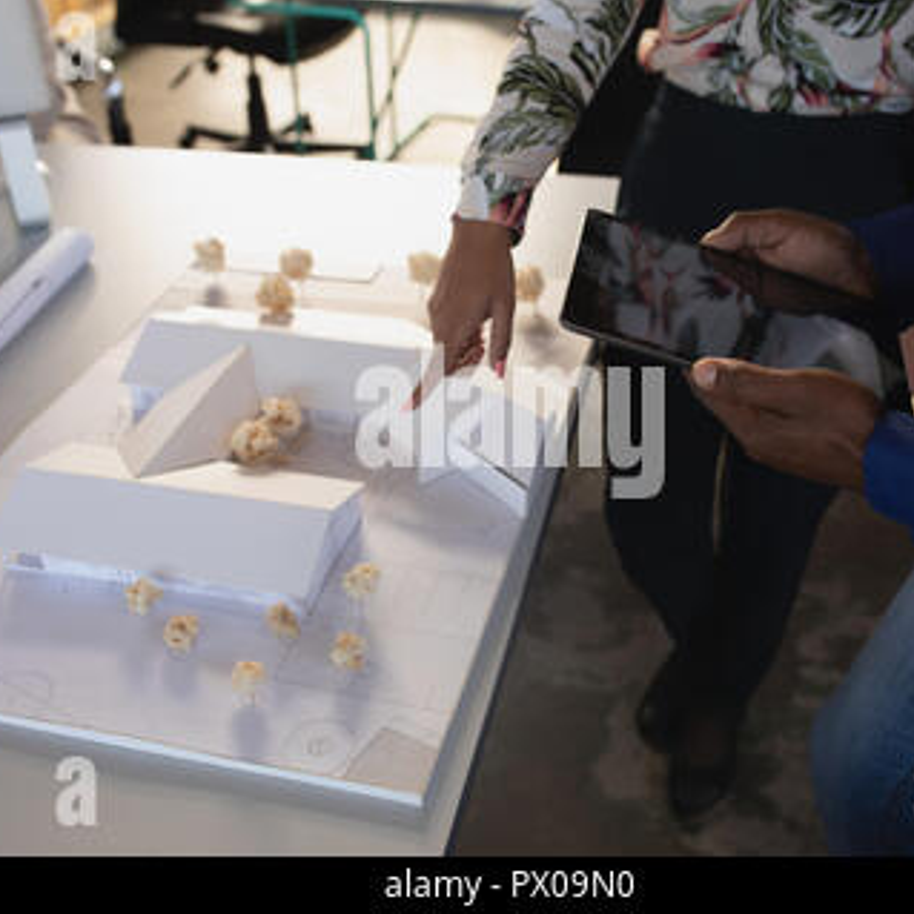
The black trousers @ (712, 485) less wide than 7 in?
No.

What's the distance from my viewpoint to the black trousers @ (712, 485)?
Approx. 229.9 cm.

